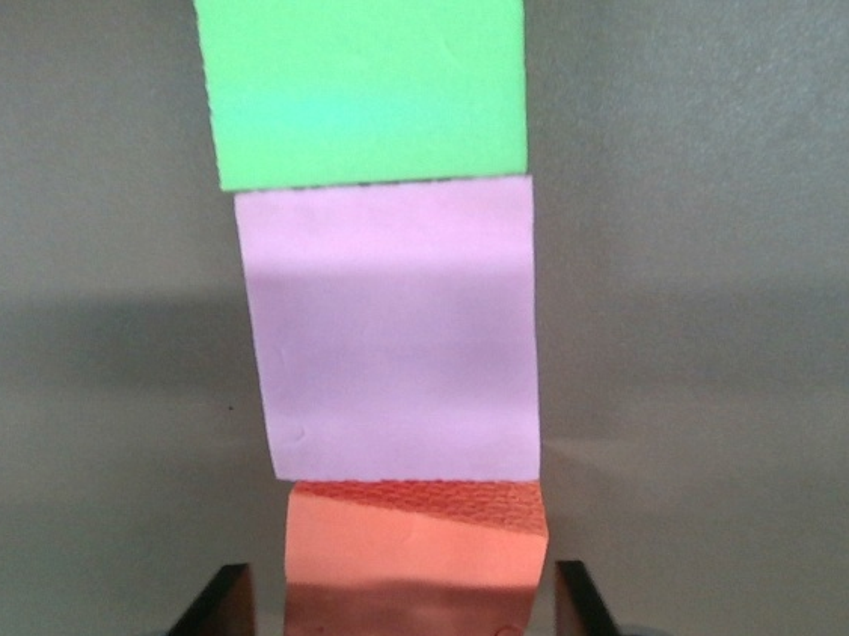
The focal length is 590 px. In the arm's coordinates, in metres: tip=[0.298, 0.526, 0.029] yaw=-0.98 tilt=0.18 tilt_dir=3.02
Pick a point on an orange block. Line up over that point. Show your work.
Orange block: at (412, 576)
Going straight down, the gripper lands at: (405, 576)
Offset right in the picture ≈ 0.006 m
Offset up in the picture ≈ 0.014 m
Picture right, in the arm's axes = (cos(yaw), sin(yaw)) = (cos(-0.98), sin(-0.98)) = (0.557, -0.830)
Picture up, in the arm's axes = (-sin(yaw), cos(yaw)) = (0.830, 0.557)
Move = offset right × picture right + offset up × picture up = 0.006 × (0.557, -0.830) + 0.014 × (0.830, 0.557) = (0.015, 0.003) m
Target = tip + move = (0.298, 0.526) + (0.015, 0.003) = (0.313, 0.529) m
Distance to move = √(0.015² + 0.003²) = 0.015 m
Lined up to begin with (within 0.02 m)? 0.015 < 0.02, so yes
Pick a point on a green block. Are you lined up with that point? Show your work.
Green block: at (335, 91)
Going straight down, the gripper lands at: (405, 576)
Offset right in the picture ≈ -0.005 m
Offset up in the picture ≈ 0.120 m
Picture right, in the arm's axes = (cos(yaw), sin(yaw)) = (cos(-0.98), sin(-0.98)) = (0.557, -0.830)
Picture up, in the arm's axes = (-sin(yaw), cos(yaw)) = (0.830, 0.557)
Move = offset right × picture right + offset up × picture up = -0.005 × (0.557, -0.830) + 0.120 × (0.830, 0.557) = (0.097, 0.071) m
Target = tip + move = (0.298, 0.526) + (0.097, 0.071) = (0.395, 0.597) m
Distance to move = √(0.097² + 0.071²) = 0.120 m
Lined up (within 0.02 m)? 0.120 ≥ 0.02, so no
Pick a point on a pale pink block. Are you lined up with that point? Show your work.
Pale pink block: at (391, 293)
Going straight down, the gripper lands at: (405, 576)
Offset right in the picture ≈ 0.002 m
Offset up in the picture ≈ 0.083 m
Picture right, in the arm's axes = (cos(yaw), sin(yaw)) = (cos(-0.98), sin(-0.98)) = (0.557, -0.830)
Picture up, in the arm's axes = (-sin(yaw), cos(yaw)) = (0.830, 0.557)
Move = offset right × picture right + offset up × picture up = 0.002 × (0.557, -0.830) + 0.083 × (0.830, 0.557) = (0.070, 0.045) m
Target = tip + move = (0.298, 0.526) + (0.070, 0.045) = (0.368, 0.571) m
Distance to move = √(0.070² + 0.045²) = 0.083 m
Lined up (within 0.02 m)? 0.083 ≥ 0.02, so no
